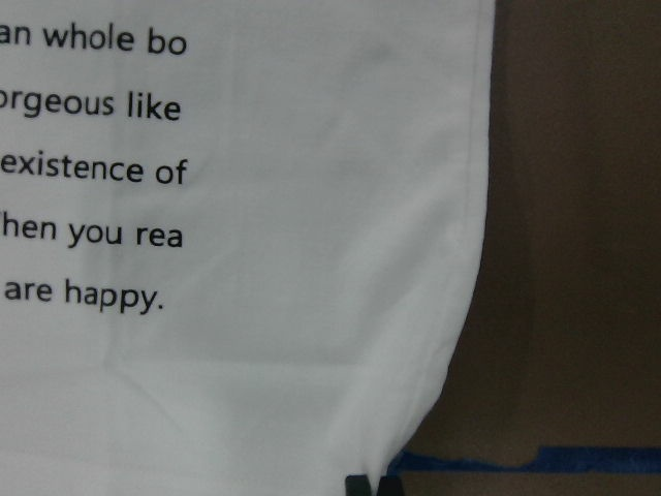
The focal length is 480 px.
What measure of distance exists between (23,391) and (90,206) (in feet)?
0.237

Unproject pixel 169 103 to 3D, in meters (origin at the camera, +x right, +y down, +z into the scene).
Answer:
(-0.057, -0.050, 0.168)

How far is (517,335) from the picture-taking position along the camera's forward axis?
0.173 m

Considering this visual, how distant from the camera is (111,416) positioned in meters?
0.173

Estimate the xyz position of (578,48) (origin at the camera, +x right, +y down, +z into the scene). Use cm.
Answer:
(8.7, -7.0, 16.8)

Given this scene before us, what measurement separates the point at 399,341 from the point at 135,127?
119 mm

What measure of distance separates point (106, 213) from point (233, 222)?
45 millimetres

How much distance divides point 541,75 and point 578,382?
0.111m

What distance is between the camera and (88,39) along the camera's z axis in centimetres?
16.5

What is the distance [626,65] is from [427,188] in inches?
3.26

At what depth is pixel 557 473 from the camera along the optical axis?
17.5 centimetres

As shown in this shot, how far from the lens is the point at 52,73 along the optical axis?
0.166m

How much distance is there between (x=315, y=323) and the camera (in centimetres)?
17.2

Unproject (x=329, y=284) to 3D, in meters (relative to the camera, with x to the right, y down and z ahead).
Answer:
(-0.001, 0.014, 0.171)

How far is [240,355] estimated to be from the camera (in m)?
0.172

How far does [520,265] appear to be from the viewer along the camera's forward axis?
17.2 cm

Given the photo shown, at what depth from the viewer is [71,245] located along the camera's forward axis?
0.170m

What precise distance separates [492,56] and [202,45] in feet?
0.333
